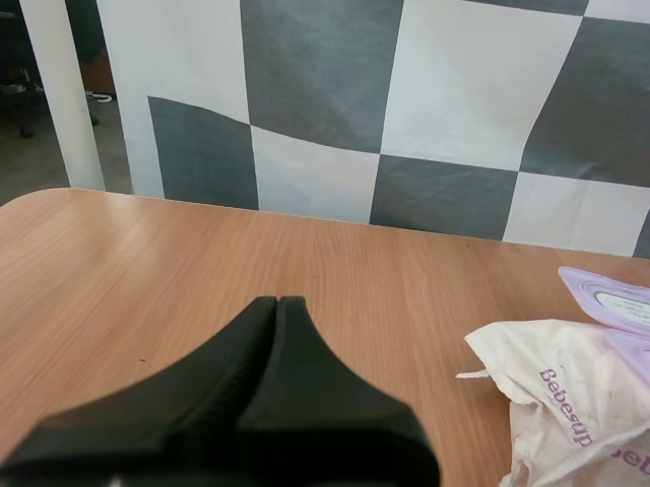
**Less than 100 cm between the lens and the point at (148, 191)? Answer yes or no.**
yes

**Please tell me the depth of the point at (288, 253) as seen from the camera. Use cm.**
39.9 cm

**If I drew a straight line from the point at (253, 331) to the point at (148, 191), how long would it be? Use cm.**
46.7 cm

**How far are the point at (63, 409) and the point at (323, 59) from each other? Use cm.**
36.5 cm

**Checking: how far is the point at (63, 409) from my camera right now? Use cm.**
23.8 cm

